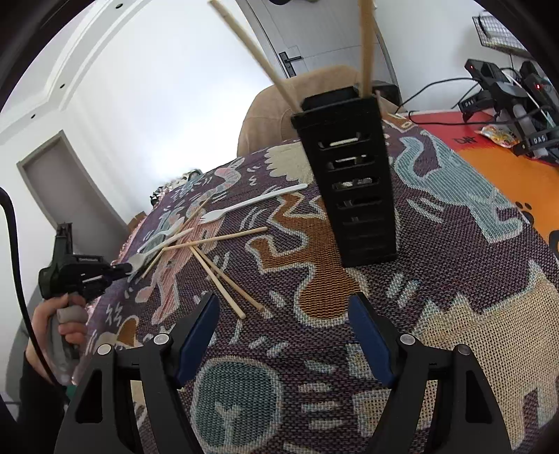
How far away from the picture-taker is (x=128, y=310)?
24.9 centimetres

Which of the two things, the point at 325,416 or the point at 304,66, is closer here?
the point at 325,416

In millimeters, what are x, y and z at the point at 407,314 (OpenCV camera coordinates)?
(82, 48, 118)

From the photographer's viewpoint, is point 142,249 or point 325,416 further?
point 142,249

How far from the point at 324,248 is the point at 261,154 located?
371 mm

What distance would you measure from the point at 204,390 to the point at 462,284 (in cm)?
20.8

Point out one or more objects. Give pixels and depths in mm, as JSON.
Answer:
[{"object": "black slotted utensil holder", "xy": [353, 182], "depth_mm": 120}]

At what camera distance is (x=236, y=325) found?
17.0 centimetres

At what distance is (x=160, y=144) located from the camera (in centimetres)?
170.8

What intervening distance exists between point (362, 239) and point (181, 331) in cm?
12.6

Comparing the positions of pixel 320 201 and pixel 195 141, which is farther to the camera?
pixel 195 141

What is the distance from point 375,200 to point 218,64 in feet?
5.948

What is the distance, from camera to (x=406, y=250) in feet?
0.505

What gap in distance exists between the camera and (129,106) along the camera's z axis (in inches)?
54.65

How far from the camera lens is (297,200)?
268 mm

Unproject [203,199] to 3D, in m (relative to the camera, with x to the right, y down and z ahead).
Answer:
(-0.162, -0.084, 0.415)

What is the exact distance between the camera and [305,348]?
13.2 centimetres

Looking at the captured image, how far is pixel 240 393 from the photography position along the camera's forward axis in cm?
12.2
